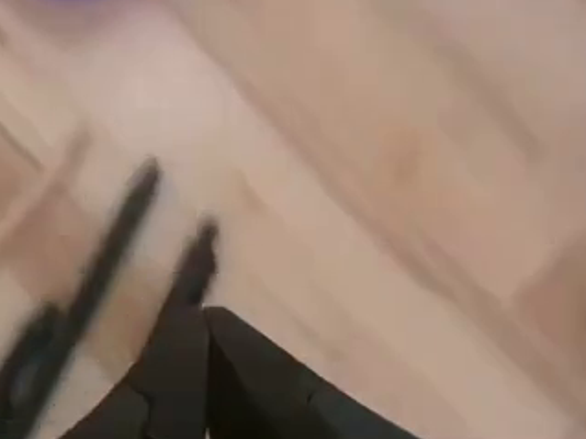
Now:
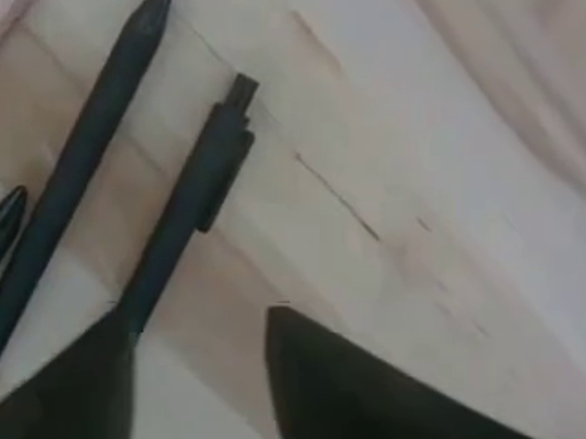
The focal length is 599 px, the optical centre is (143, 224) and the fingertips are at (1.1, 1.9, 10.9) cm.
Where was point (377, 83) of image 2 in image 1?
[300, 226]
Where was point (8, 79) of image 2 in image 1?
[47, 226]
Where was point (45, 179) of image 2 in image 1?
[70, 295]
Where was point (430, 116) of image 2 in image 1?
[339, 248]
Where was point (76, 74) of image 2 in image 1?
[95, 222]
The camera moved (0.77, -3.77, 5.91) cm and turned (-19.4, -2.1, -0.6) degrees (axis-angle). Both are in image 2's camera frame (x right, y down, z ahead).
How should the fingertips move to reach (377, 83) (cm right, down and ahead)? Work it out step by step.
Match in image 1: (300, 226)
Lens distortion: small
With the camera's turn undone = (300, 226) rotated by (19.4, 2.1, 0.6) degrees = (335, 16)
Parallax in y = 16 - 83 = -67 px
Pixels from centre = 16 - 224 = -208 px
Depth = (focal length * move down - pixels from centre * move ahead) / parallax = (599 * (-3.77) - (-208) * 5.91) / (-67) = (-2258.23 - (-1229.28)) / (-67) = -1028.95 / (-67) = 15.4 cm
Right of the camera = (x - centre x) * depth / focal length = (377 - 143) * 15.4 / 599 = 6.0 cm
Down from the camera = (y - centre y) * depth / focal length = (83 - 224) * 15.4 / 599 = -3.6 cm
Offset = (right, down, depth) - fingertips = (6.0, -3.6, 15.4) - (1.1, 1.9, 10.9) = (4.9, -5.5, 4.5) cm
Between the fingers? no
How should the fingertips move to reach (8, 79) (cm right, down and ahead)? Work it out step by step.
Match in image 1: (47, 226)
Lens distortion: small
With the camera's turn undone = (47, 226) rotated by (19.4, 2.1, 0.6) degrees = (66, 15)
Parallax in y = 15 - 79 = -64 px
Pixels from centre = 15 - 224 = -209 px
Depth = (focal length * move down - pixels from centre * move ahead) / parallax = (599 * (-3.77) - (-209) * 5.91) / (-64) = (-2258.23 - (-1235.19)) / (-64) = -1023.04 / (-64) = 16.0 cm
Right of the camera = (x - centre x) * depth / focal length = (8 - 143) * 16.0 / 599 = -3.6 cm
Down from the camera = (y - centre y) * depth / focal length = (79 - 224) * 16.0 / 599 = -3.9 cm
Offset = (right, down, depth) - fingertips = (-3.6, -3.9, 16.0) - (1.1, 1.9, 10.9) = (-4.7, -5.8, 5.1) cm
Between the fingers? no
